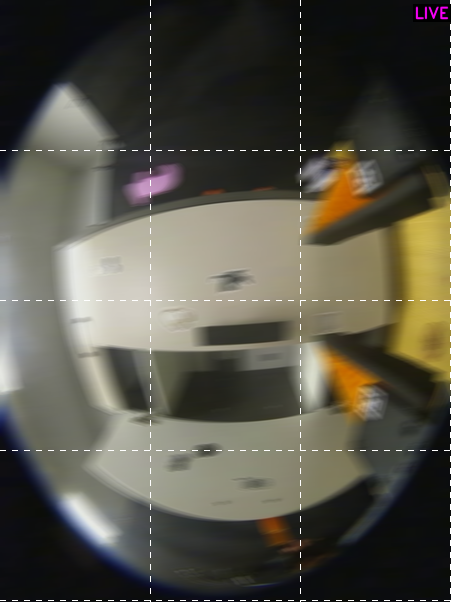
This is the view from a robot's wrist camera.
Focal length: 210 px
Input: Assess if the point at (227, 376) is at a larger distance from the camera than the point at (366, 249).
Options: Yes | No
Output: Yes
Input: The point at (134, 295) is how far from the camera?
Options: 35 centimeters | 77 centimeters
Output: 35 centimeters
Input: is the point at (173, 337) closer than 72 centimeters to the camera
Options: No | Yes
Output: Yes
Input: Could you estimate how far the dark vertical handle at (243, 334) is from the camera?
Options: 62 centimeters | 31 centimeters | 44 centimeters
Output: 31 centimeters
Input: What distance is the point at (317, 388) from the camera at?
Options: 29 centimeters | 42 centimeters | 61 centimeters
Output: 42 centimeters
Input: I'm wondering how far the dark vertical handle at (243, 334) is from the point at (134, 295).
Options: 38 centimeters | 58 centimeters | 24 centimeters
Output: 24 centimeters
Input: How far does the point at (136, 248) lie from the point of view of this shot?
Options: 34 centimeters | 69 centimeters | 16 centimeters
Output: 34 centimeters
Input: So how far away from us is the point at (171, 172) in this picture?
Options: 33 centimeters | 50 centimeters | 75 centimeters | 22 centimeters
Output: 75 centimeters
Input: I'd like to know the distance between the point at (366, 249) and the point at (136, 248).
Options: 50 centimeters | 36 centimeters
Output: 50 centimeters
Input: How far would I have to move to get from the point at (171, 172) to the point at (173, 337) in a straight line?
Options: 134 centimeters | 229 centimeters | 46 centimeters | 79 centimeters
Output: 79 centimeters
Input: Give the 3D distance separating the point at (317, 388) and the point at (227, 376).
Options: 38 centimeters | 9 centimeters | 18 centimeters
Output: 38 centimeters
